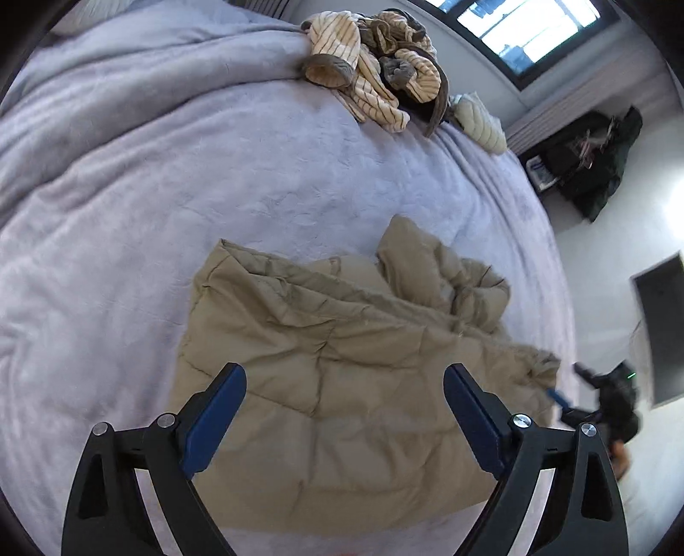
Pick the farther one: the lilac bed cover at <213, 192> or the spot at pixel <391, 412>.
the lilac bed cover at <213, 192>
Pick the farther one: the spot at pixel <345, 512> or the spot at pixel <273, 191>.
the spot at pixel <273, 191>
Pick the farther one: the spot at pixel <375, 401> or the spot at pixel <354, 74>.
the spot at pixel <354, 74>
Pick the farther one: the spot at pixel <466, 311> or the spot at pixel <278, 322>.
the spot at pixel <466, 311>
